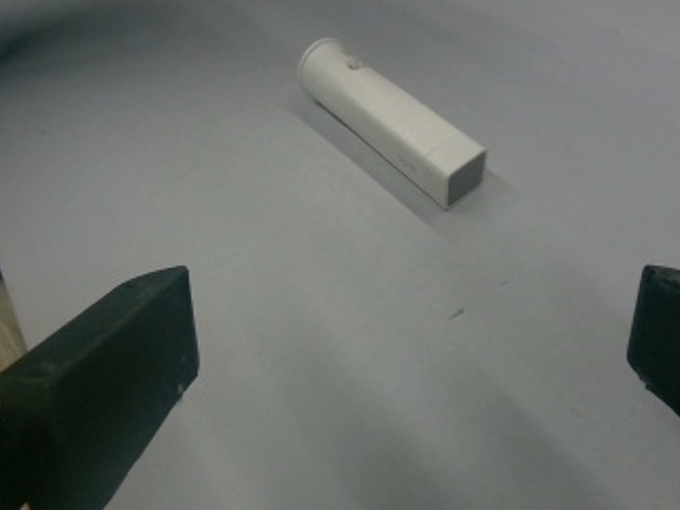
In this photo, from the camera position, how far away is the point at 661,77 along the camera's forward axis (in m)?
0.18

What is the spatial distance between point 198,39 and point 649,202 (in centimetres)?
23.8

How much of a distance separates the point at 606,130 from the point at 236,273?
0.15 metres

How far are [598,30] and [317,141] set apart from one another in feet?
0.46

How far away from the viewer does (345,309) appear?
15.3cm

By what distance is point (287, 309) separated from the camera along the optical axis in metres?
0.16

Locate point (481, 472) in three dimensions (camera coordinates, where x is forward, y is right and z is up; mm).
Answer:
(119, 37, -58)

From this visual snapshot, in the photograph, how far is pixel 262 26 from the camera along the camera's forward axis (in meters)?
0.26

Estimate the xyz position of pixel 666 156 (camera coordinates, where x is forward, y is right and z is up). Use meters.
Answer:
(0.161, 0.120, 0.036)

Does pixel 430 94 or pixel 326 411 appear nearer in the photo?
pixel 326 411

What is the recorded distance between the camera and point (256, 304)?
0.528 ft

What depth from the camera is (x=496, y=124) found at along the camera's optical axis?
18.5 cm

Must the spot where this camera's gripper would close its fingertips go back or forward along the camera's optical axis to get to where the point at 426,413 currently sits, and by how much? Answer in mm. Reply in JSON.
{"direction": "forward", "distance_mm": 19}

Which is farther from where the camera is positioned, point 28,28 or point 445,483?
point 28,28

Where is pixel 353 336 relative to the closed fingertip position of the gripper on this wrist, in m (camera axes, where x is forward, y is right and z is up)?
(0.036, -0.012, -0.020)

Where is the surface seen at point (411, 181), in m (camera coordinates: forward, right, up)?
(0.177, 0.028, 0.028)

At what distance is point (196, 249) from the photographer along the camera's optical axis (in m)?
0.18

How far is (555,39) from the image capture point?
20.6cm

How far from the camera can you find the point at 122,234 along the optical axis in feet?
0.62

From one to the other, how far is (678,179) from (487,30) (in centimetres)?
11.5

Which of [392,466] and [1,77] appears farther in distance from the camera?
[1,77]

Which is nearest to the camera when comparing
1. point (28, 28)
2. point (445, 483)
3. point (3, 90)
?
point (445, 483)

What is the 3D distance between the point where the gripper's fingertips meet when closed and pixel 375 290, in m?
0.04

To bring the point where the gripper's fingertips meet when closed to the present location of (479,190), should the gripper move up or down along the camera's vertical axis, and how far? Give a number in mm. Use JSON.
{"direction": "up", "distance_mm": 30}

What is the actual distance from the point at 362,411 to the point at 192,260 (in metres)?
0.09

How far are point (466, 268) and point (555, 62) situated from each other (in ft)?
0.37

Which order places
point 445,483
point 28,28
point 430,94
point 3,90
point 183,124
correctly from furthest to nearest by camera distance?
1. point 28,28
2. point 3,90
3. point 183,124
4. point 430,94
5. point 445,483
